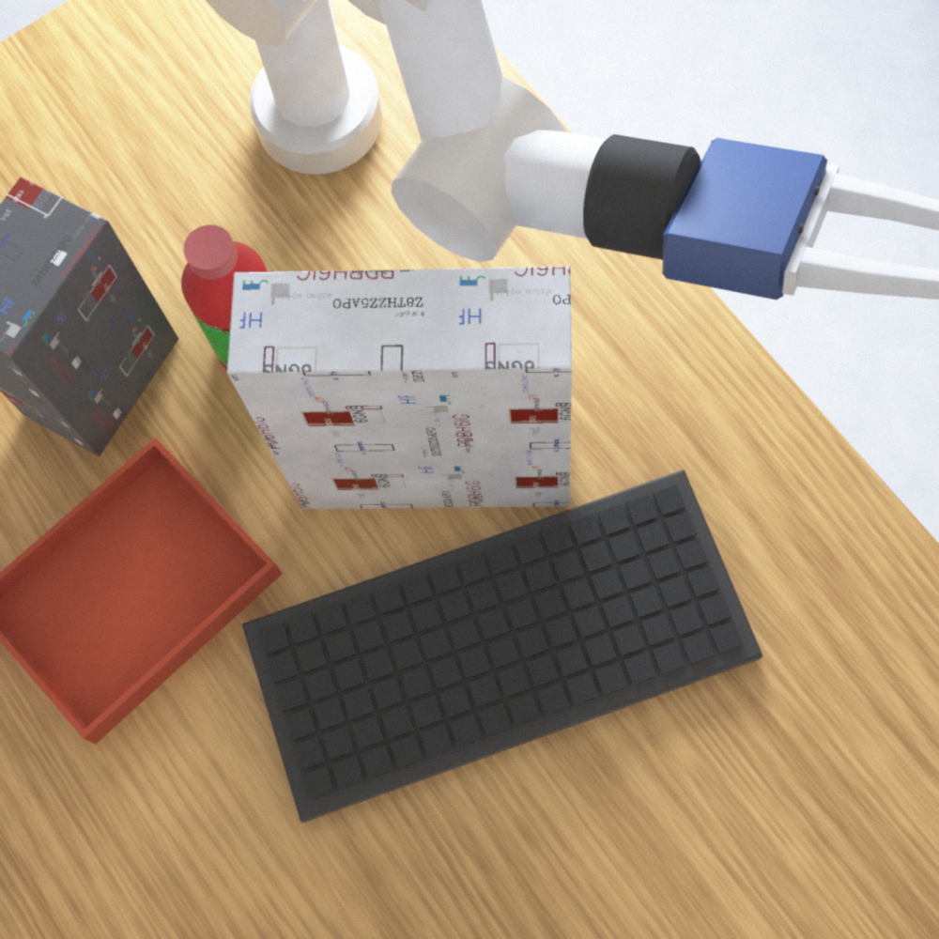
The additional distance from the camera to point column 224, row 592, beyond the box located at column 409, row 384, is 19 cm.
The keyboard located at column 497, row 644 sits 89 cm from the camera.
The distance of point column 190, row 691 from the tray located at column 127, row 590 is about 8 cm.
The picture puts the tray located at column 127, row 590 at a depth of 93 cm.
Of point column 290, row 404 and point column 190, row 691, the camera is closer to point column 290, row 404.
